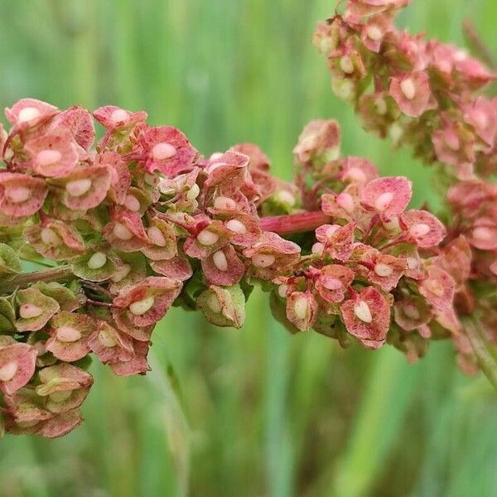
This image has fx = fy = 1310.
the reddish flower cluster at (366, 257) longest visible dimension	2.1 centimeters
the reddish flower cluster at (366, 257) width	1.5 centimeters
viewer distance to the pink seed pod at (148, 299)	9.8 centimeters
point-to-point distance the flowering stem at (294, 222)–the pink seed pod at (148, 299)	1.7 centimeters
